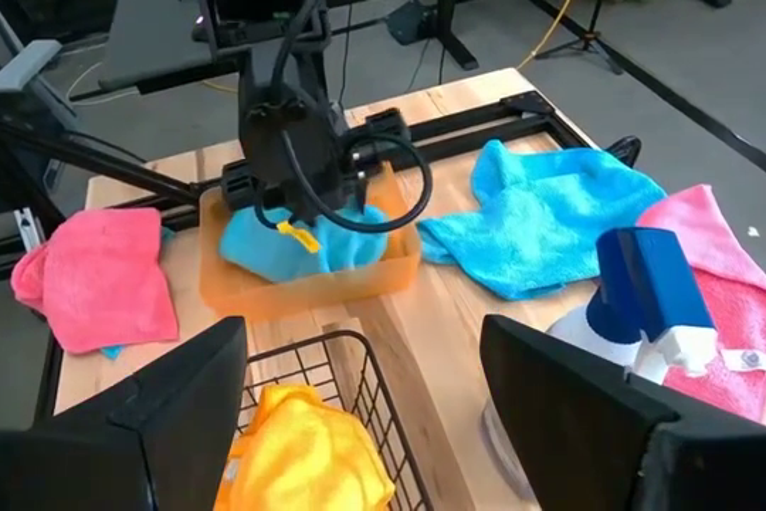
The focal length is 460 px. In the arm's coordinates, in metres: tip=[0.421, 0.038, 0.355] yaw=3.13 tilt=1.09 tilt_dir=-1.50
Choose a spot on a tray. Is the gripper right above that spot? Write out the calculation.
Tray: at (389, 270)
Where the gripper would land: below the image
Error right in the image: about 0.012 m
Error up in the image: about 0.270 m
Image right, in the arm's axes = (cos(yaw), sin(yaw)) = (cos(3.13), sin(3.13)) = (-1.000, 0.012)
Image up, in the arm's axes = (-sin(yaw), cos(yaw)) = (-0.012, -1.000)
Move = error right * image right + error up * image up = 0.012 * (-1.000, 0.012) + 0.270 * (-0.012, -1.000) = (-0.015, -0.270) m
Goal = tip + move = (0.421, 0.038) + (-0.015, -0.270) = (0.406, -0.232) m
Length of the move = sqrt((-0.015)^2 + (-0.270)^2) = 0.270 m
Lined up (within 0.02 m)? 0.270 >= 0.02, so no
